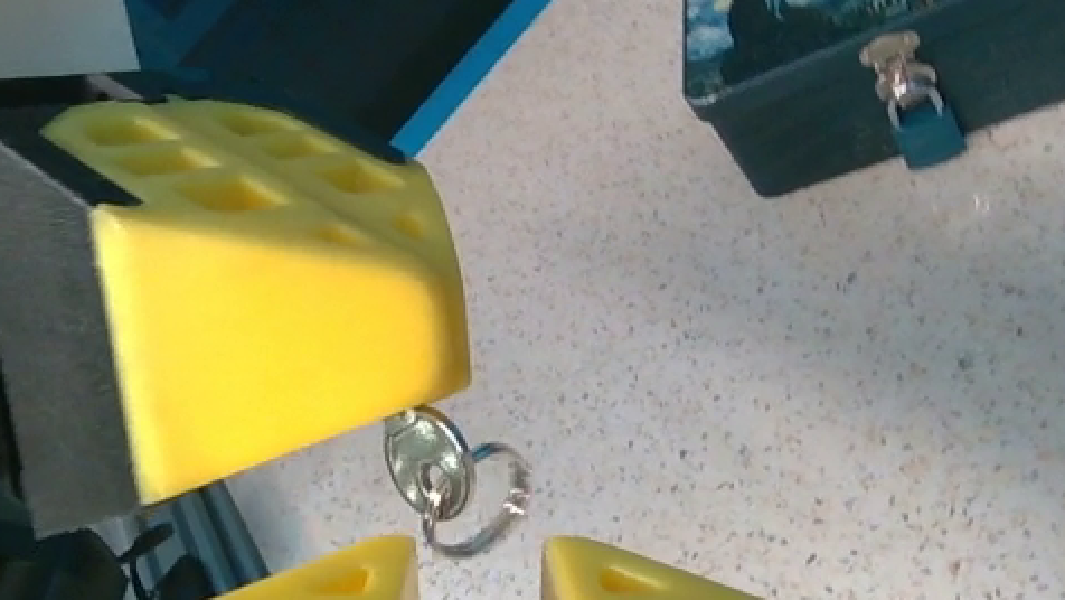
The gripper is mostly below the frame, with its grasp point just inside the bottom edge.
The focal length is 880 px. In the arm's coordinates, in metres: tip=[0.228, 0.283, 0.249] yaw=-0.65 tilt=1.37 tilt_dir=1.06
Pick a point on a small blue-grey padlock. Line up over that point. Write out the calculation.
Small blue-grey padlock: at (920, 126)
Going straight down, the gripper lands: below the image
Offset right in the image ≈ 0.087 m
Offset up in the image ≈ 0.270 m
Image right, in the arm's axes = (cos(yaw), sin(yaw)) = (cos(-0.65), sin(-0.65)) = (0.796, -0.605)
Image up, in the arm's axes = (-sin(yaw), cos(yaw)) = (0.605, 0.796)
Move = offset right * image right + offset up * image up = 0.087 * (0.796, -0.605) + 0.270 * (0.605, 0.796) = (0.233, 0.162) m
New position = tip + move = (0.228, 0.283) + (0.233, 0.162) = (0.461, 0.445) m
Length of the move = sqrt(0.233^2 + 0.162^2) = 0.284 m
Already lined up (within 0.02 m)? 0.284 >= 0.02, so no
